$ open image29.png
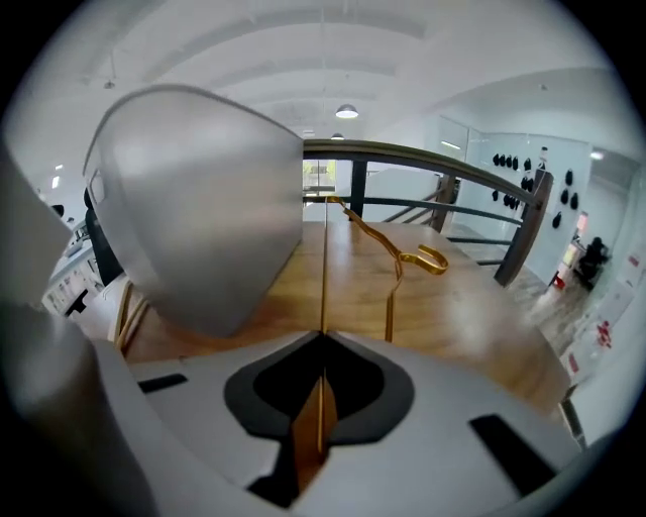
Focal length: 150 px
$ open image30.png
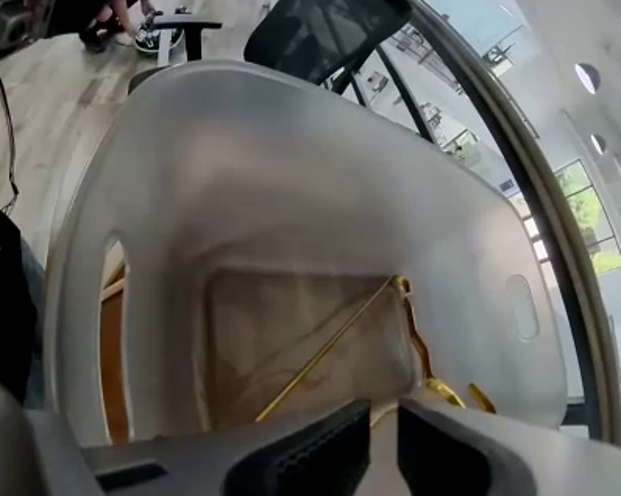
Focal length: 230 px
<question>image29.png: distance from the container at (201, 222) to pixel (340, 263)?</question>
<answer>244 millimetres</answer>
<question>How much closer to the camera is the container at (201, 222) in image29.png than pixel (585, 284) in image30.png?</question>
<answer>132 millimetres</answer>
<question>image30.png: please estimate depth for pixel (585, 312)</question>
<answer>223 millimetres</answer>
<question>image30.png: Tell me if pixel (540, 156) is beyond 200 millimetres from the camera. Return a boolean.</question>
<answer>true</answer>
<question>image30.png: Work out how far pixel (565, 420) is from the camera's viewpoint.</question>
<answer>215 millimetres</answer>
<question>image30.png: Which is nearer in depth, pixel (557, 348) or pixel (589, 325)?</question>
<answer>pixel (557, 348)</answer>
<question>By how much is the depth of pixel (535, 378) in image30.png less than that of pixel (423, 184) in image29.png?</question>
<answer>1785 millimetres</answer>
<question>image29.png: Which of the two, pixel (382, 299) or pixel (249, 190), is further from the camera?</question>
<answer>pixel (382, 299)</answer>
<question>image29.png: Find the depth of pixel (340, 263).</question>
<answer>301 millimetres</answer>
